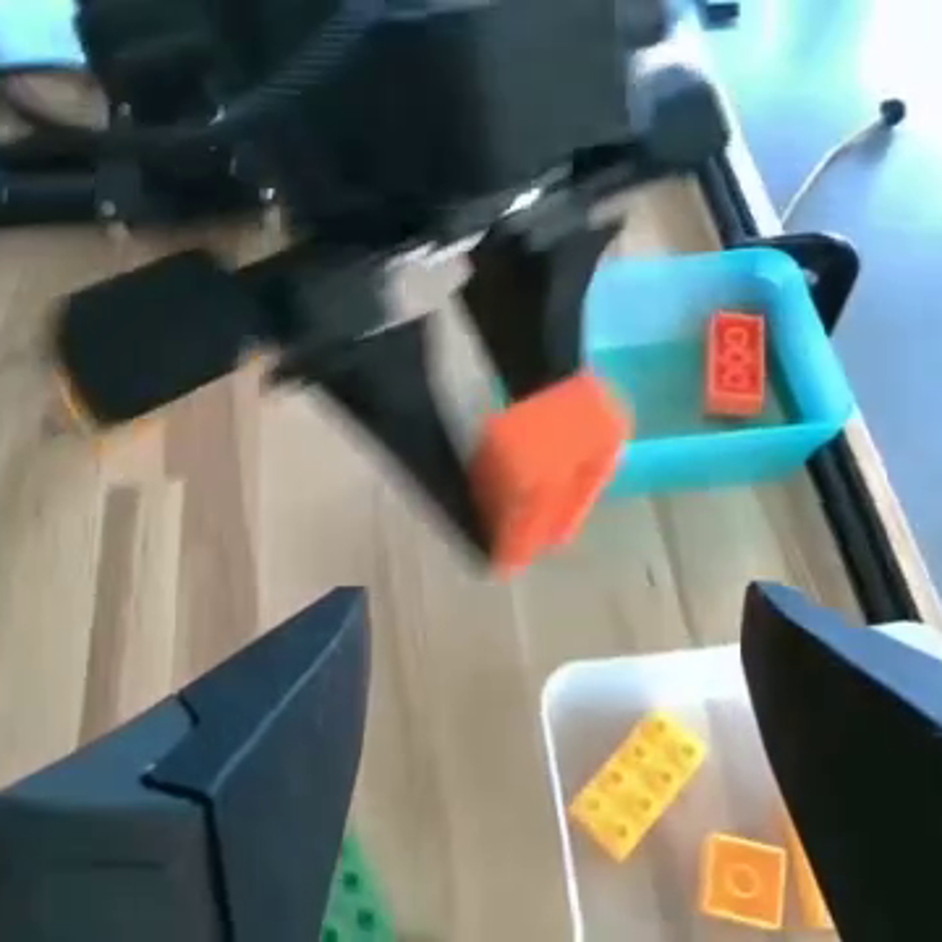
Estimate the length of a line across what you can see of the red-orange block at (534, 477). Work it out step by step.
True size ≈ 4.7 cm
Endpoints: (481, 504), (628, 430)
Size in the image = √((628 - 481)² + (504 - 430)²) = 165 px
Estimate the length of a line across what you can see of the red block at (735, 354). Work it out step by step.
True size ≈ 6.6 cm
Endpoints: (735, 312), (735, 417)
Size in the image = 417 - 312 = 105 px
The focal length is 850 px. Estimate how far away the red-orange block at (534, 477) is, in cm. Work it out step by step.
Distance = focal length · true size / size in the image = 850 · 4.7 / 165 = 24.2 cm
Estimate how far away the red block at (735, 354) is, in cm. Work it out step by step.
Distance = focal length · true size / size in the image = 850 · 6.6 / 105 = 53.4 cm
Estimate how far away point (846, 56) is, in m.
2.105
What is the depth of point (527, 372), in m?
0.244
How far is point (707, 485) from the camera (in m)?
0.491
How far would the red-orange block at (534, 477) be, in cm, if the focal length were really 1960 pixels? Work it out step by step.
Distance = focal length · true size / size in the image = 1960 · 4.7 / 165 = 55.8 cm
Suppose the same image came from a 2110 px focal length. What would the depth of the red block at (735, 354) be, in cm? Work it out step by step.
Distance = focal length · true size / size in the image = 2110 · 6.6 / 105 = 132.6 cm
